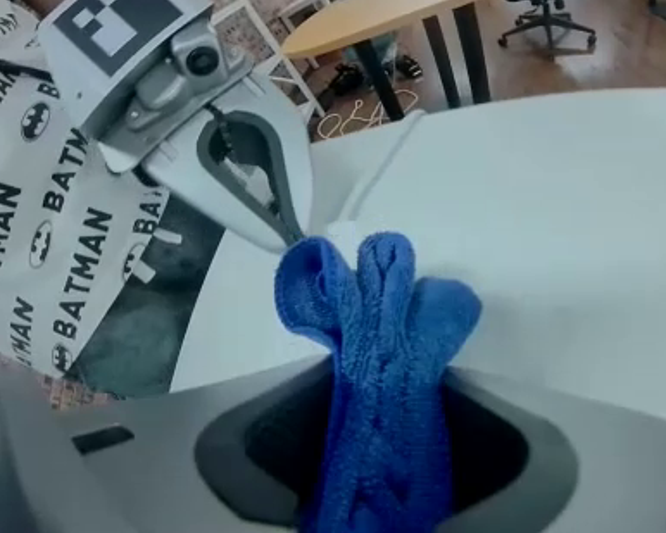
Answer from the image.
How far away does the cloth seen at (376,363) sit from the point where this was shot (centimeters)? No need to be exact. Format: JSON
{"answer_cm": 9}
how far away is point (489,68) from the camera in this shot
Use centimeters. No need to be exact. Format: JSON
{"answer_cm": 119}
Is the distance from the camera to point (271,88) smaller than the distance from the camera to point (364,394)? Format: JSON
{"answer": false}
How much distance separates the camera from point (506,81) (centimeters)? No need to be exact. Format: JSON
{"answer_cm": 107}
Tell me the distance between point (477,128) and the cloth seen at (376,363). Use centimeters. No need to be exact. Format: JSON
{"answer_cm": 19}
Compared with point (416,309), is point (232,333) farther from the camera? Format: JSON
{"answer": true}
